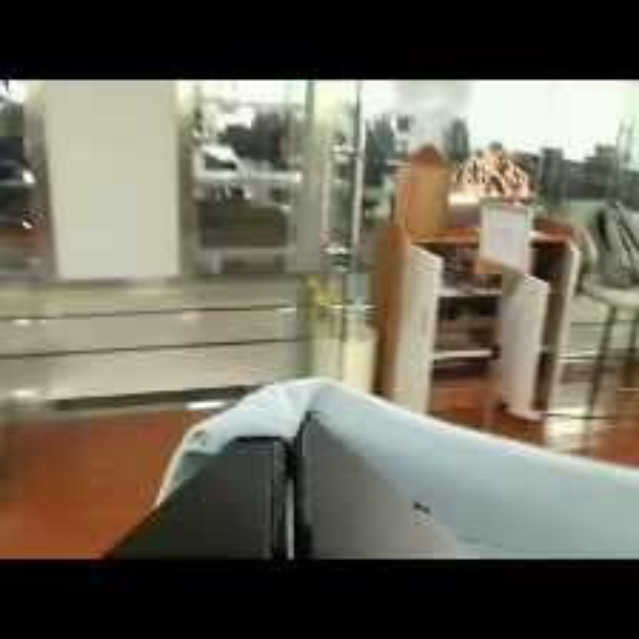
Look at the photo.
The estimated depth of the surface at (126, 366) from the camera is 8.4 ft.
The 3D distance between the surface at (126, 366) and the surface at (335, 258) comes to 2.9 ft.
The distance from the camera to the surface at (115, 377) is 8.5 ft.
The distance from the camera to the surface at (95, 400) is 8.4 ft.
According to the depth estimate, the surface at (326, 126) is 7.9 ft from the camera.
